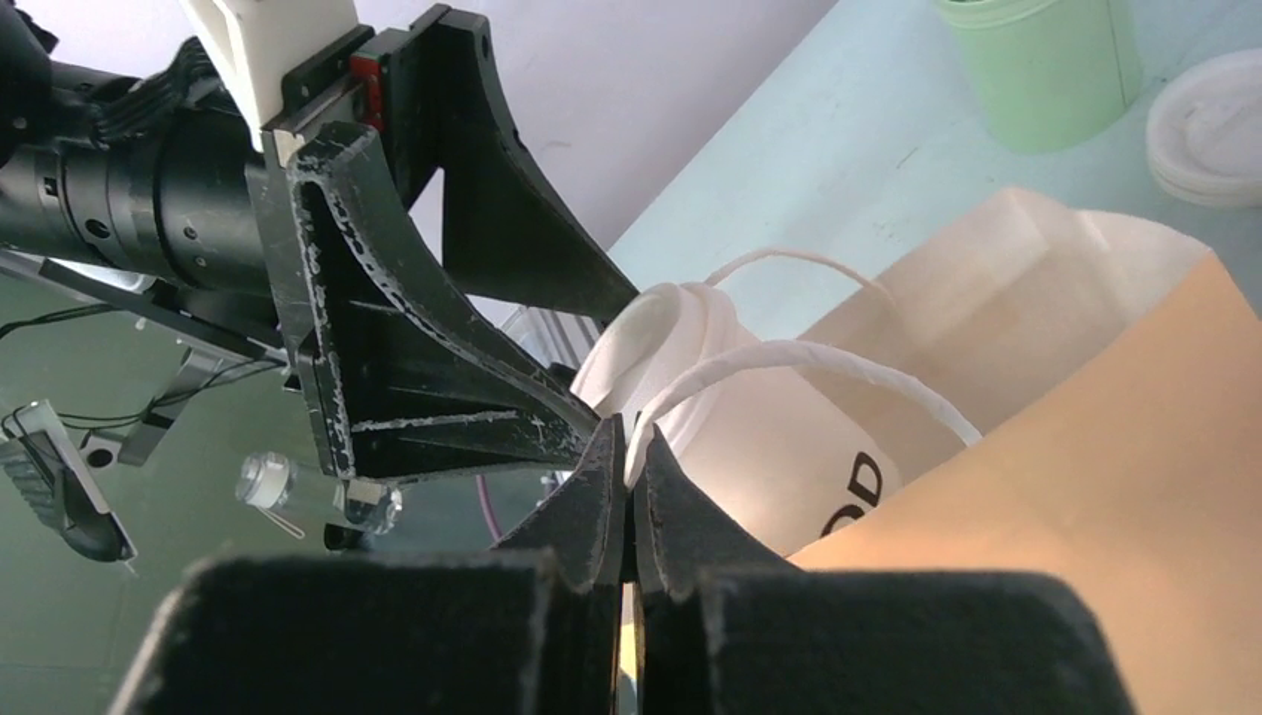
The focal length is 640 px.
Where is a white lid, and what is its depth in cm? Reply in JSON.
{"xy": [1207, 110], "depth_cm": 40.3}
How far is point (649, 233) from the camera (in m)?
0.785
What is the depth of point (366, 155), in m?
0.135
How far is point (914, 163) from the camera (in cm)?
57.4
